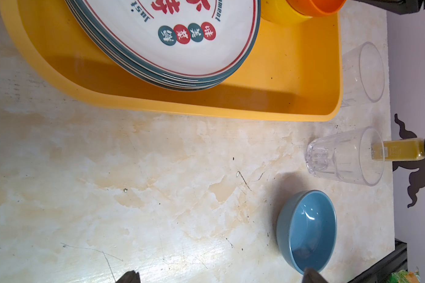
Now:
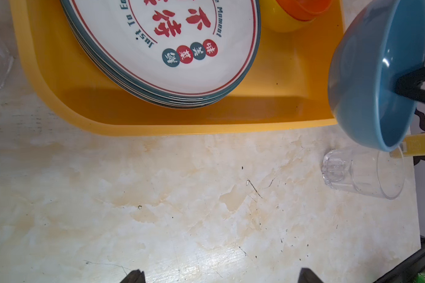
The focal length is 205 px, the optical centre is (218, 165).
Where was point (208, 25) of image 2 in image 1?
[208, 8]
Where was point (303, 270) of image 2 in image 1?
on the gripper
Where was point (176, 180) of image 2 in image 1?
[166, 165]
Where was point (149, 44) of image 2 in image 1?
[145, 19]
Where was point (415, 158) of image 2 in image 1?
[394, 164]
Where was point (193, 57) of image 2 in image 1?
[190, 38]
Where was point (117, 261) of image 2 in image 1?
[98, 246]
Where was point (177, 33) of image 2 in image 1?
[175, 11]
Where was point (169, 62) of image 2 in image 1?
[165, 40]
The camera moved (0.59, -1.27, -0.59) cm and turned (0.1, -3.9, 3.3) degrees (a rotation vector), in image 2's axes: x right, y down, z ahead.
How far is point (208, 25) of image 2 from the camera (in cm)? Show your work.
In image 1: (208, 8)
Lens distortion: small, but non-square pixels can throw off triangulation
Depth by eye ≈ 23.3 cm
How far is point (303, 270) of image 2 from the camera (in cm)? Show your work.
In image 1: it moves with the camera, so can't triangulate
Depth by eye ≈ 9.2 cm
